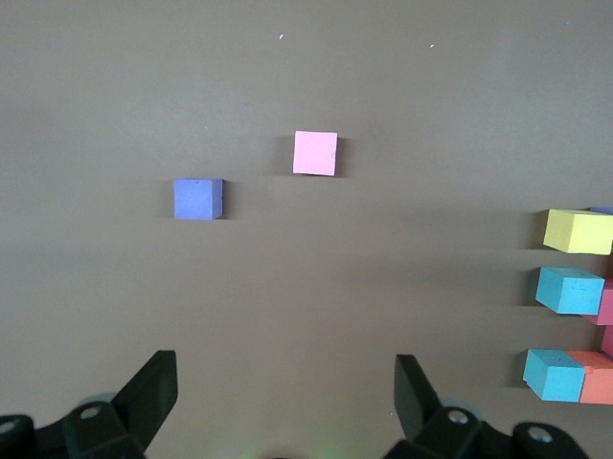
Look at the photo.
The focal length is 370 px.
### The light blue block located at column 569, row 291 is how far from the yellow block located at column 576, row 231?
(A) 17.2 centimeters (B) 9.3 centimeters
B

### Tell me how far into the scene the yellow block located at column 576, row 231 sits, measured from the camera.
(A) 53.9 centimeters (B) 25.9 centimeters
A

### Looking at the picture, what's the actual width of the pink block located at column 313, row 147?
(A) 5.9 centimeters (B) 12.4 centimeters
A

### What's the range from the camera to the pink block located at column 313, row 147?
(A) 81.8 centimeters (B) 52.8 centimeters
B

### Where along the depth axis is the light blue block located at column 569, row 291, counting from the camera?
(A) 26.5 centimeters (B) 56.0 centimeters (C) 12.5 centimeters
B

